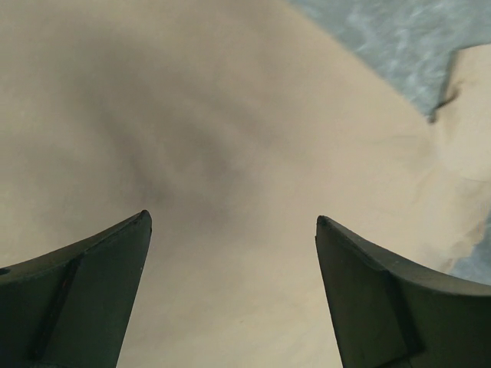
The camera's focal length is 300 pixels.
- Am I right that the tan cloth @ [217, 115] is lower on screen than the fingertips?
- No.
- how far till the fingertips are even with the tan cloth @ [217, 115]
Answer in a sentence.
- The forward offset of the tan cloth @ [217, 115] from the gripper's fingertips along the approach axis is 10.1cm.
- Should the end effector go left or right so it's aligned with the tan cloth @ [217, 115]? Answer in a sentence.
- The tan cloth @ [217, 115] is positioned to the gripper's left.
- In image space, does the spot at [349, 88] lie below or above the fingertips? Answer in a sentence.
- The spot at [349, 88] appears above the fingertips in the image.
